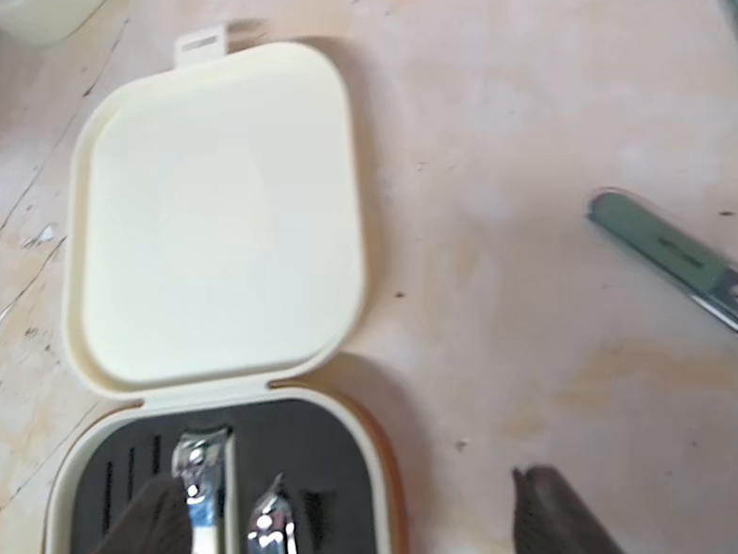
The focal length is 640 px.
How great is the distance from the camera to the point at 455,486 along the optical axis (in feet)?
0.657

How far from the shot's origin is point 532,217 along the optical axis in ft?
0.682

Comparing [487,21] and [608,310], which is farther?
[487,21]

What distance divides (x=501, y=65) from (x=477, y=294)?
0.251 feet

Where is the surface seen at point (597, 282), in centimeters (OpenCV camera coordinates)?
(6.9, 0.0, 19.9)

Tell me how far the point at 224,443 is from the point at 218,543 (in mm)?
25

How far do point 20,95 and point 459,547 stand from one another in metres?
0.247

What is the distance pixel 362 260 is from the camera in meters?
0.214

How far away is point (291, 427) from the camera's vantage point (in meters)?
0.200

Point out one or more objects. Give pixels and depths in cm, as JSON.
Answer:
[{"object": "open cream case", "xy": [218, 209], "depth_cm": 23.3}]

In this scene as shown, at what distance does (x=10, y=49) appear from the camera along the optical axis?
280 millimetres

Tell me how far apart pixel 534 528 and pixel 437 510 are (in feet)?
0.344

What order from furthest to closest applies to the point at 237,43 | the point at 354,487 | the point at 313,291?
the point at 237,43 > the point at 313,291 > the point at 354,487

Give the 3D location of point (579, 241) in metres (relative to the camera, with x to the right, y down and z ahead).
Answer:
(0.066, -0.012, 0.203)

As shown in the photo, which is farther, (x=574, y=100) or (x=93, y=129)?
(x=93, y=129)

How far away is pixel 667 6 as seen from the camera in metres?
0.210

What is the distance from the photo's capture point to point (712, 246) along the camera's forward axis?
19.4 centimetres

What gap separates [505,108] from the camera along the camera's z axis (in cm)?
21.7
